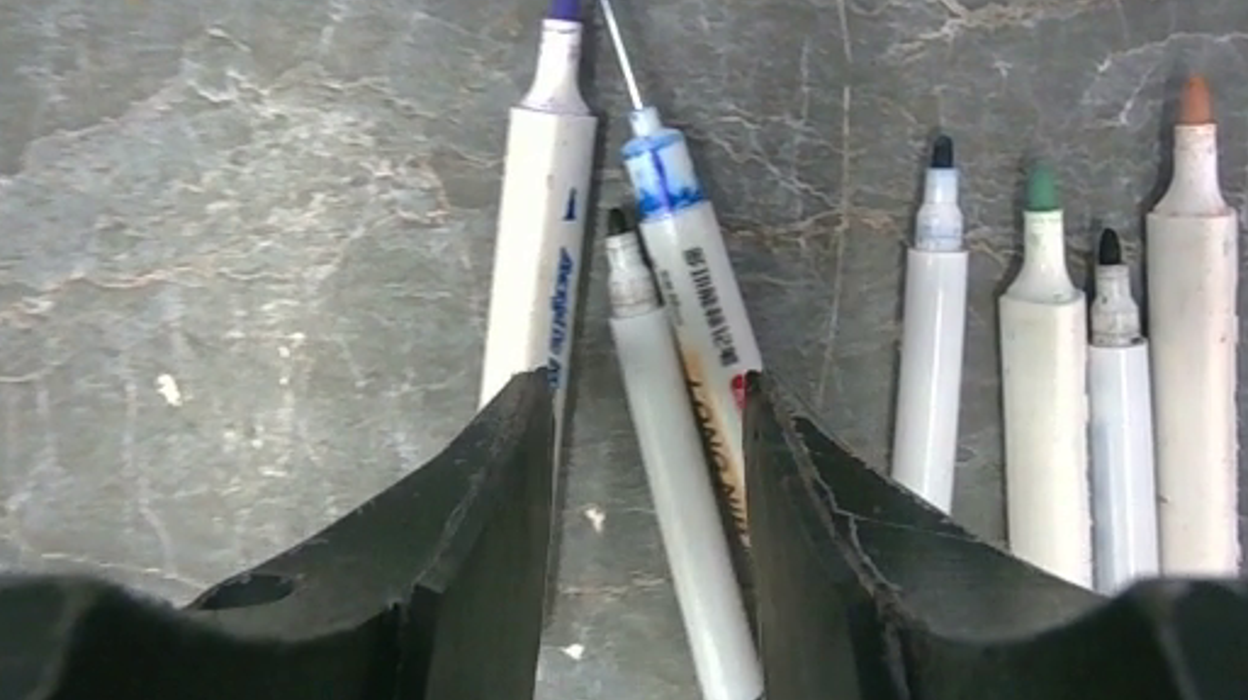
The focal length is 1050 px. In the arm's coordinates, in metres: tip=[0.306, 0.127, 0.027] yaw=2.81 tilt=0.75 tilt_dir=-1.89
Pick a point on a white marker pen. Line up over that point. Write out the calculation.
White marker pen: pixel (682, 229)
Where the gripper would land: (649, 371)
Gap right in the image: about 0.005 m
Gap up in the image: about 0.022 m
Image right, in the arm's axes = (cos(yaw), sin(yaw)) = (cos(2.81), sin(2.81)) = (-0.946, 0.326)
Image up, in the arm's axes = (-sin(yaw), cos(yaw)) = (-0.326, -0.946)
Move = gap right * image right + gap up * image up = 0.005 * (-0.946, 0.326) + 0.022 * (-0.326, -0.946) = (-0.012, -0.019) m
New position = tip + move = (0.306, 0.127) + (-0.012, -0.019) = (0.294, 0.108) m
Length of the move = sqrt((-0.012)^2 + (-0.019)^2) = 0.022 m
Lined up before the move (within 0.02 m)? 0.022 >= 0.02, so no
